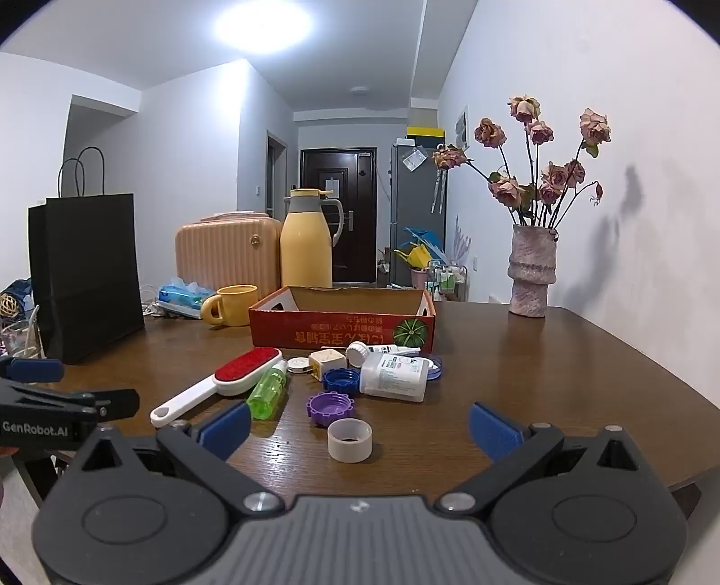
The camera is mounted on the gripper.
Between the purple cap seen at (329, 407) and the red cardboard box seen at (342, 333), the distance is 20.0 centimeters.
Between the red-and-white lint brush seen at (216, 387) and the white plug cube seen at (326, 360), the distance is 15.9 centimeters.
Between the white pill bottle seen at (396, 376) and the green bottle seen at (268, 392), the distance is 15.9 centimeters.
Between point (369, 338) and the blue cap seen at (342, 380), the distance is 13.0 centimeters.
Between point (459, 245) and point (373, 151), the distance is 288.7 centimeters.
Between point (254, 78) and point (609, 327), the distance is 378.7 centimeters.
